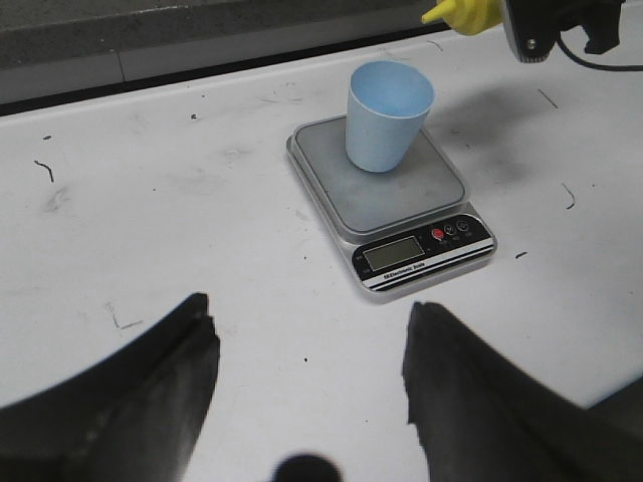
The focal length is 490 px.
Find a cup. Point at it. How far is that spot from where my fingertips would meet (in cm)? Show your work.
Where the fingertips would meet: at (320, 361), depth ≈ 11.6 cm
Cup: at (392, 95), depth ≈ 45.8 cm
Ahead = object depth - fingertip depth = 45.8 - 11.6 = 34.2 cm
Right of the fingertips ≈ 6.5 cm
Down from the fingertips ≈ -14.8 cm
Straight-line distance = √(ahead² + right² + down²) = √(34.2² + 6.5² + (-14.8)²) = 37.8 cm
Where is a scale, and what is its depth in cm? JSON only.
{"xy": [405, 226], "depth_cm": 45.9}
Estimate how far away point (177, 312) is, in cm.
9.8
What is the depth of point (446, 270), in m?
0.452
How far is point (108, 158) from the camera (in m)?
0.499
